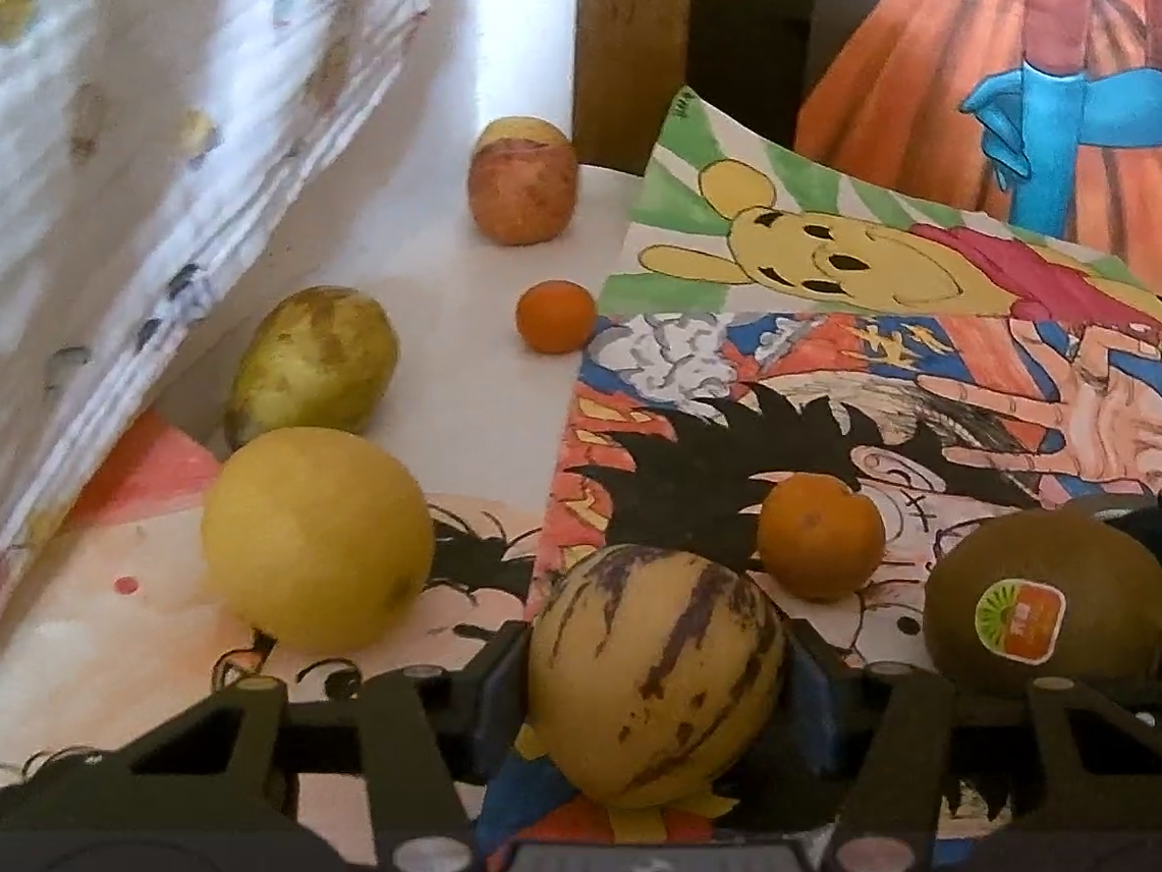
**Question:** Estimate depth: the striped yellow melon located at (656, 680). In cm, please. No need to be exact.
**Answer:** 12 cm

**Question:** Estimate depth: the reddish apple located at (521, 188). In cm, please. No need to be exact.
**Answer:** 38 cm

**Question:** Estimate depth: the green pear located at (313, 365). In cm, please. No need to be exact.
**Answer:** 22 cm

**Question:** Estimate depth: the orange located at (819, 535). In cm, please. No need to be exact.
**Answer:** 20 cm

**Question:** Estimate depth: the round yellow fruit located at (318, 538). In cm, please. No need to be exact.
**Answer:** 16 cm

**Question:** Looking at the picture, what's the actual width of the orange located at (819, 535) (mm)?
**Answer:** 37 mm

